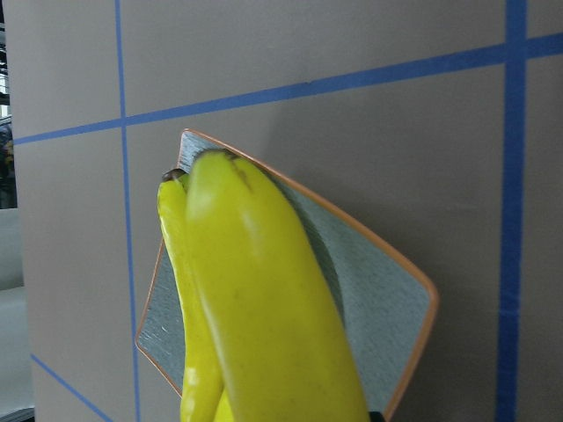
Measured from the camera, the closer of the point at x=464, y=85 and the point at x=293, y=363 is the point at x=293, y=363.
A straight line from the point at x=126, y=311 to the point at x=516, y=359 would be 43.5 centimeters long.
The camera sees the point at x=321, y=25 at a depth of 28.6 centimeters.
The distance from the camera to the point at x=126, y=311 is 51.0 centimeters.
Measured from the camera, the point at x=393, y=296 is 20.3 centimeters away.
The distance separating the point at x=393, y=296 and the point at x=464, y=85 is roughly 12.4 centimeters.
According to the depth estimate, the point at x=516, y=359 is 22.0 centimeters from the camera.
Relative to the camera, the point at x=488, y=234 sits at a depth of 22.5 centimeters.
